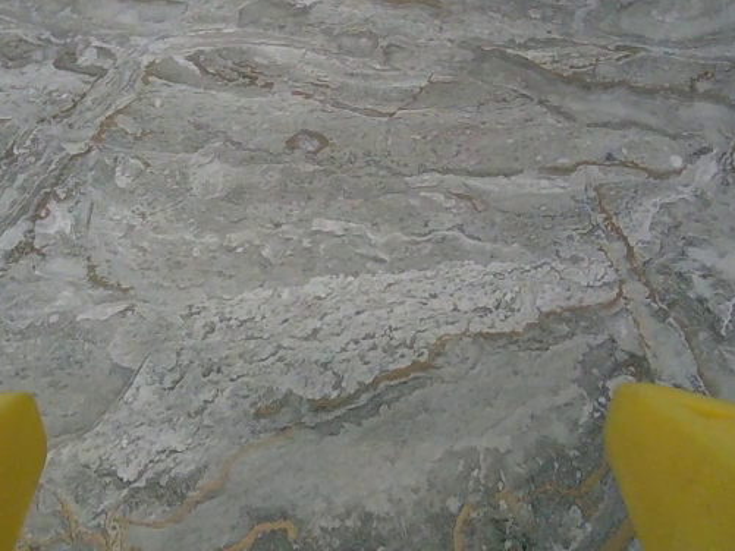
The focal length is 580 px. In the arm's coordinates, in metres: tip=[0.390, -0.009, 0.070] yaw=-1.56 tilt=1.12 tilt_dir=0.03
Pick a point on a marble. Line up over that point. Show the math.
Marble: pixel (314, 166)
Where the gripper would land: (334, 492)
Gap right in the picture ≈ -0.004 m
Gap up in the picture ≈ 0.101 m
Picture right, in the arm's axes = (cos(yaw), sin(yaw)) = (cos(-1.56), sin(-1.56)) = (0.011, -1.000)
Picture up, in the arm's axes = (-sin(yaw), cos(yaw)) = (1.000, 0.011)
Move = gap right · picture right + gap up · picture up = -0.004 · (0.011, -1.000) + 0.101 · (1.000, 0.011) = (0.101, 0.005) m
New position = tip + move = (0.390, -0.009) + (0.101, 0.005) = (0.491, -0.004) m
Distance to move = √(0.101² + 0.005²) = 0.101 m
Lined up before moving (within 0.02 m)? 0.101 ≥ 0.02, so no
